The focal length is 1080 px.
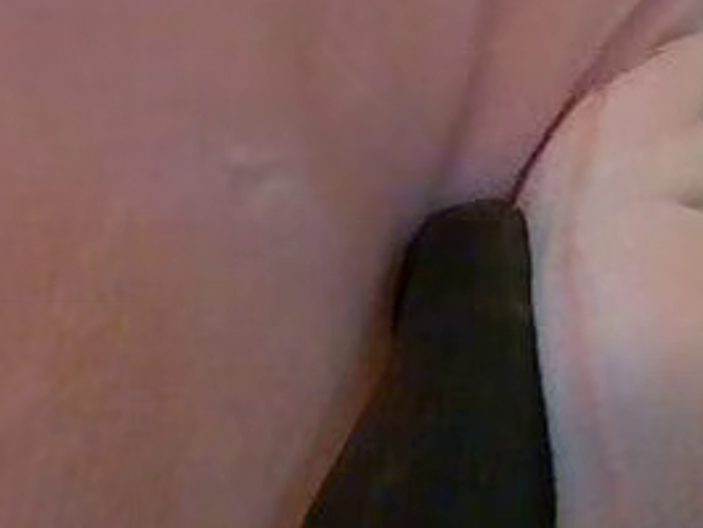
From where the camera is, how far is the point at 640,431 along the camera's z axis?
0.062 metres

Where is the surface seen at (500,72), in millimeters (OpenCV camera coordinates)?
(13, -16, 91)

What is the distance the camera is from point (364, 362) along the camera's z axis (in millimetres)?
75

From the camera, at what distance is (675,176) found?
86mm

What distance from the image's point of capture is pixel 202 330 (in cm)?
7.5

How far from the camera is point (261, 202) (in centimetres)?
8.0

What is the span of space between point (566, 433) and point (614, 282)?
11mm

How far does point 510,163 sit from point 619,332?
27 mm

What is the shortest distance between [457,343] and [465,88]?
28 mm

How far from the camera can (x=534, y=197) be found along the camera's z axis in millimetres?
83

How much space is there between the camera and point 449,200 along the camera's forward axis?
84 mm

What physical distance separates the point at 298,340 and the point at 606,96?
36 mm

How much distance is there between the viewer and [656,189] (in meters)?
0.083

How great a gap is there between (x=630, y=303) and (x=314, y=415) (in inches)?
0.85

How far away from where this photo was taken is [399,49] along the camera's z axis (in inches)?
3.43

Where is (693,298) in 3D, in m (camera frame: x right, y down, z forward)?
(0.022, 0.002, 0.067)

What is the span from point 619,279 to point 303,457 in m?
0.023

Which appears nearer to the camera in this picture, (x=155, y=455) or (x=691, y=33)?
(x=155, y=455)

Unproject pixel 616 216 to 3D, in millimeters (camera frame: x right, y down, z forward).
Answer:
(20, -4, 78)

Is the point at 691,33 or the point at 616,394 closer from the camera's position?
the point at 616,394
